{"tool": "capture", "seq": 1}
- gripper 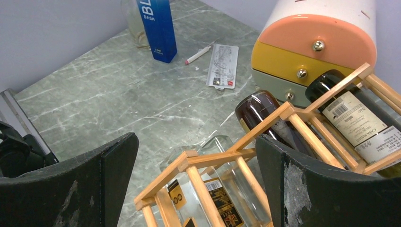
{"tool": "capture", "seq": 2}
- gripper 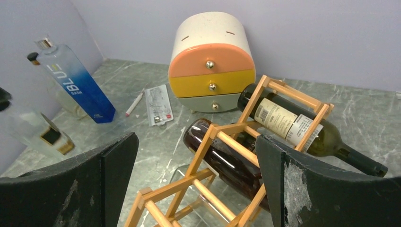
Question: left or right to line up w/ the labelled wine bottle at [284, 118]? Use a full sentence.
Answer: Measured against the claw, the labelled wine bottle at [284, 118] lies right.

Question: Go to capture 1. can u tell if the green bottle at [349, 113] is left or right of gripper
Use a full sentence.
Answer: To line up with the green bottle at [349, 113], the gripper must shift right.

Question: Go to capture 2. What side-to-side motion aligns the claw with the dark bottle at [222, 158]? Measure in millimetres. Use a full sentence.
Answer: Seen from the wrist camera, the dark bottle at [222, 158] is offset from the fingertips by 39 mm to the right.

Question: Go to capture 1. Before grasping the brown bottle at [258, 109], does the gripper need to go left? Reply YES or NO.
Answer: NO

